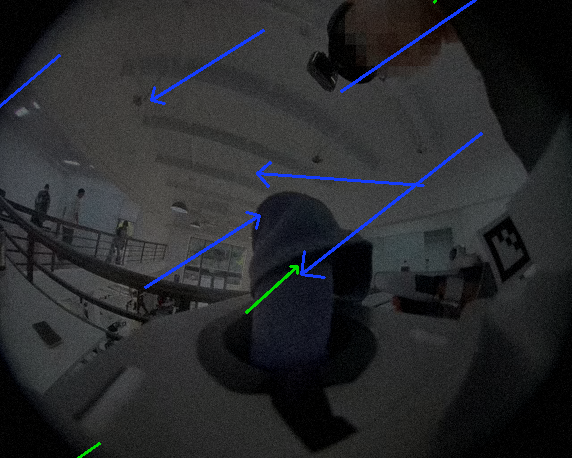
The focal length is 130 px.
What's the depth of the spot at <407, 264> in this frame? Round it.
roughly 2.5 m

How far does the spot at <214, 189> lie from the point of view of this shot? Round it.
roughly 3.6 m

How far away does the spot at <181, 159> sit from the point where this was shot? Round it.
roughly 2.5 m

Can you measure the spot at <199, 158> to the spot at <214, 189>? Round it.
roughly 1.2 m

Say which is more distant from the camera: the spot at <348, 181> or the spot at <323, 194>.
the spot at <323, 194>

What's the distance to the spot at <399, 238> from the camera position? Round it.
roughly 2.7 m

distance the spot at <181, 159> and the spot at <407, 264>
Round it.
roughly 5.9 m

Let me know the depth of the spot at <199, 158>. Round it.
roughly 2.5 m

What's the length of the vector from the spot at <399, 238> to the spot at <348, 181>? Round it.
roughly 1.9 m

